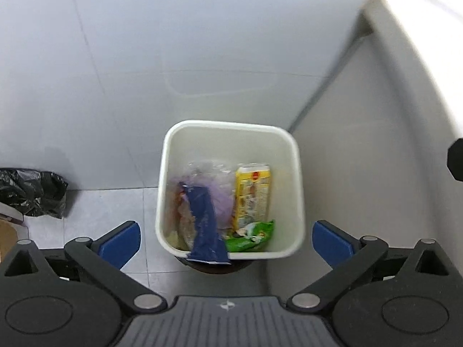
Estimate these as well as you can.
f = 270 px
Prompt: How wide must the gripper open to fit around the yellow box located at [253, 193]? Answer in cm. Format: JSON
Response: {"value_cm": 6.9}

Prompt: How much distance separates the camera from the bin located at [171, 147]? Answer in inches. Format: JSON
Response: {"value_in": 17.1}

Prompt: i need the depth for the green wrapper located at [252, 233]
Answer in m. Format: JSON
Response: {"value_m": 0.488}

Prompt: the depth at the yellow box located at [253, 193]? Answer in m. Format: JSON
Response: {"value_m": 0.517}

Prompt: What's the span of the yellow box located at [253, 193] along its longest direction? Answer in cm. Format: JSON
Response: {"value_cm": 11.9}

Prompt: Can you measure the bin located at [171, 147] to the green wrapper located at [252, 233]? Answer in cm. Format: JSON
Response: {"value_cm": 22.0}

